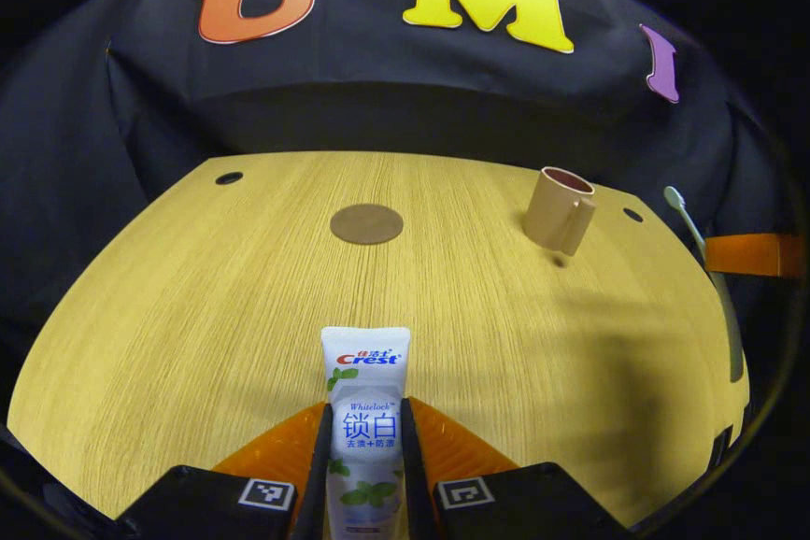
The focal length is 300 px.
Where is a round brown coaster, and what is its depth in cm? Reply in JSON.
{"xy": [366, 224], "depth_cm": 37.6}
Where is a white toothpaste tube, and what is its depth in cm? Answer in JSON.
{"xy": [362, 350], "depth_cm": 14.5}
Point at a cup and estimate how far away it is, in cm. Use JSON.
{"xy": [561, 207], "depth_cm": 29.7}
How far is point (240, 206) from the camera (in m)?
0.42
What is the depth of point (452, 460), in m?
0.09
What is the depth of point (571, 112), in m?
0.43
